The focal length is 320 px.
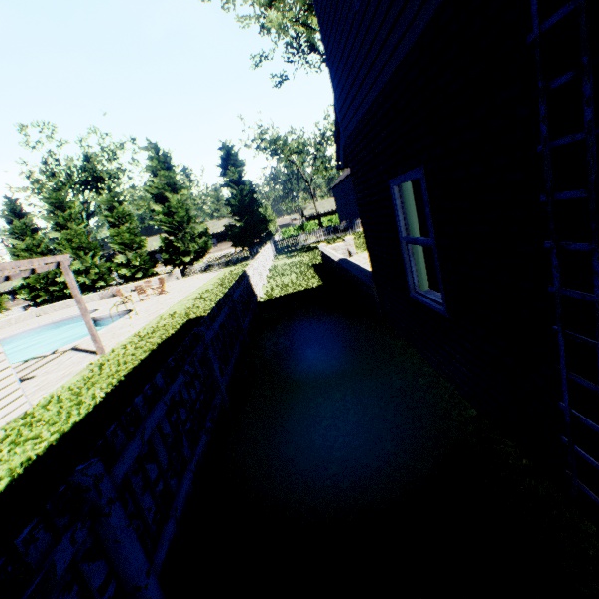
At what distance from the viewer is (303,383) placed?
15.9 feet

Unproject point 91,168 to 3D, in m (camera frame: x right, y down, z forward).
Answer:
(-27.19, -17.13, 40.82)

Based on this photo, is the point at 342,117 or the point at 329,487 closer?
the point at 329,487

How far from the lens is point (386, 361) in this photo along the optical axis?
16.0ft

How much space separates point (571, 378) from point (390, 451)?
164 centimetres

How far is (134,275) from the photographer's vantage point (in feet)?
107

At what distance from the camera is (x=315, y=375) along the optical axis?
196 inches

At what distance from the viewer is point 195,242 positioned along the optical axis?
108 ft

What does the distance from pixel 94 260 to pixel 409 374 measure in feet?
118

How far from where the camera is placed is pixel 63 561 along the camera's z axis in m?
1.65

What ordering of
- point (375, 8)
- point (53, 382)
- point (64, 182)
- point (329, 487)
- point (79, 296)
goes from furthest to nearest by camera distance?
1. point (64, 182)
2. point (79, 296)
3. point (53, 382)
4. point (375, 8)
5. point (329, 487)

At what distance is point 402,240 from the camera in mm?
4231

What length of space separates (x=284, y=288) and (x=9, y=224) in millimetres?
35121

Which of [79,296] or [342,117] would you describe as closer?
[342,117]

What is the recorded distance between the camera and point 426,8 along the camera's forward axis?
2381 millimetres

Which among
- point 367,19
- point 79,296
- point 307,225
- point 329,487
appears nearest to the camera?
point 329,487

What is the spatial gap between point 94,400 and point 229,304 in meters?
3.07

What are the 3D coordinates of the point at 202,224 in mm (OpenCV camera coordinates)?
(-10306, -7918, 33476)

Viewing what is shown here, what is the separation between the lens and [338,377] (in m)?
4.76

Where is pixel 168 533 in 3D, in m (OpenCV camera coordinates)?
(-1.07, 1.91, 2.60)

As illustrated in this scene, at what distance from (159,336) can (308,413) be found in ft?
24.8

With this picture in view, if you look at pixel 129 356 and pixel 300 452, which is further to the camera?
pixel 129 356

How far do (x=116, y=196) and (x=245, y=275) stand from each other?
96.9 feet
